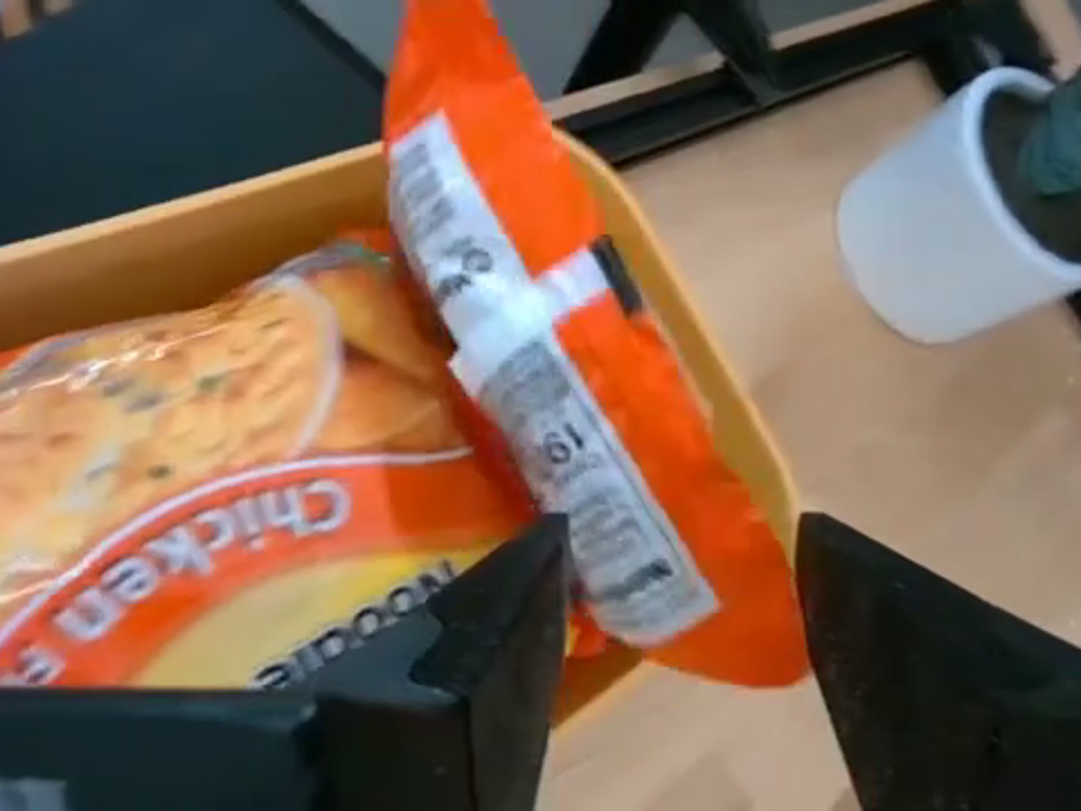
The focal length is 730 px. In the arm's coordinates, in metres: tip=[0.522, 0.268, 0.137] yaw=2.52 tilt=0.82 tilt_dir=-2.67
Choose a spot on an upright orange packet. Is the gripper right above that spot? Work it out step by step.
Upright orange packet: pixel (539, 386)
Where the gripper would land: (663, 546)
Gap right in the image ≈ -0.021 m
Gap up in the image ≈ 0.023 m
Image right, in the arm's axes = (cos(yaw), sin(yaw)) = (cos(2.52), sin(2.52)) = (-0.813, 0.582)
Image up, in the arm's axes = (-sin(yaw), cos(yaw)) = (-0.582, -0.813)
Move = gap right × image right + gap up × image up = -0.021 × (-0.813, 0.582) + 0.023 × (-0.582, -0.813) = (0.004, -0.031) m
Target = tip + move = (0.522, 0.268) + (0.004, -0.031) = (0.526, 0.237) m
Distance to move = √(0.004² + (-0.031)²) = 0.031 m
Lined up (within 0.02 m)? 0.031 ≥ 0.02, so no
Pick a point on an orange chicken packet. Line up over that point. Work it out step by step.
Orange chicken packet: pixel (133, 541)
Where the gripper would land: (663, 546)
Gap right in the image ≈ -0.075 m
Gap up in the image ≈ 0.002 m
Image right, in the arm's axes = (cos(yaw), sin(yaw)) = (cos(2.52), sin(2.52)) = (-0.813, 0.582)
Image up, in the arm's axes = (-sin(yaw), cos(yaw)) = (-0.582, -0.813)
Move = gap right × image right + gap up × image up = -0.075 × (-0.813, 0.582) + 0.002 × (-0.582, -0.813) = (0.060, -0.045) m
Target = tip + move = (0.522, 0.268) + (0.060, -0.045) = (0.582, 0.223) m
Distance to move = √(0.060² + (-0.045)²) = 0.075 m
Lined up before the move (within 0.02 m)? 0.075 ≥ 0.02, so no
